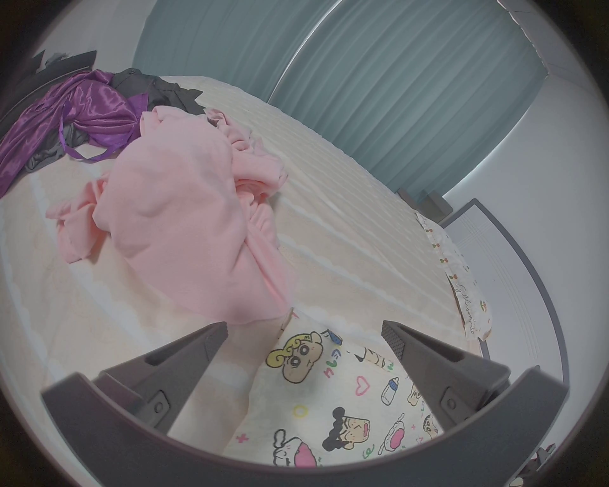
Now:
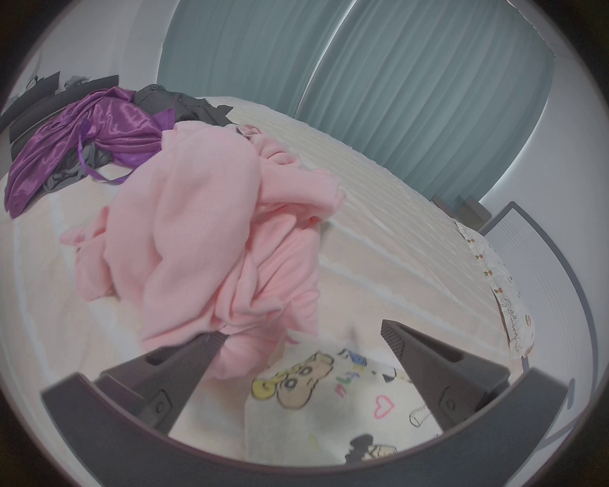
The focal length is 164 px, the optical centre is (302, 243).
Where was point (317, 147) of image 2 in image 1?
[284, 133]
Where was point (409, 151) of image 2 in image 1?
[378, 143]
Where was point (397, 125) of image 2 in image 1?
[369, 117]
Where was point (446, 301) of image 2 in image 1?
[392, 277]
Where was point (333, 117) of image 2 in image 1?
[307, 104]
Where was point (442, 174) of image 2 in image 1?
[409, 168]
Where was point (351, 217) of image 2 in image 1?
[304, 198]
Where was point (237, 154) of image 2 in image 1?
[194, 138]
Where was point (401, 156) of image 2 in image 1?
[370, 147]
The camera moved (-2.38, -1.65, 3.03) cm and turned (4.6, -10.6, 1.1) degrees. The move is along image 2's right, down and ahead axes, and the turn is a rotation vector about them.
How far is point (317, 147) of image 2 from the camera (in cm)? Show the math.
Match in image 1: (284, 133)
Lens distortion: too large to triangulate
Depth: about 49.1 cm
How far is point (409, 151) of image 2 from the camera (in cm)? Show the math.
Match in image 1: (378, 143)
Lens distortion: too large to triangulate
Depth: about 97.7 cm
